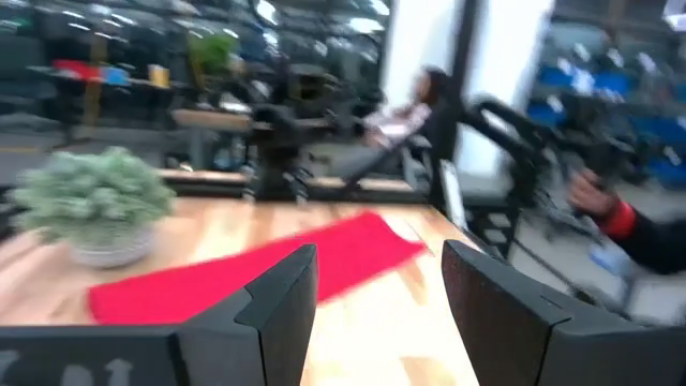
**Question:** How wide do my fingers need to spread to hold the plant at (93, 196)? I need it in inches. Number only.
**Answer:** 4.4

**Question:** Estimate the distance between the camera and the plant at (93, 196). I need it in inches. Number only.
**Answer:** 14.9

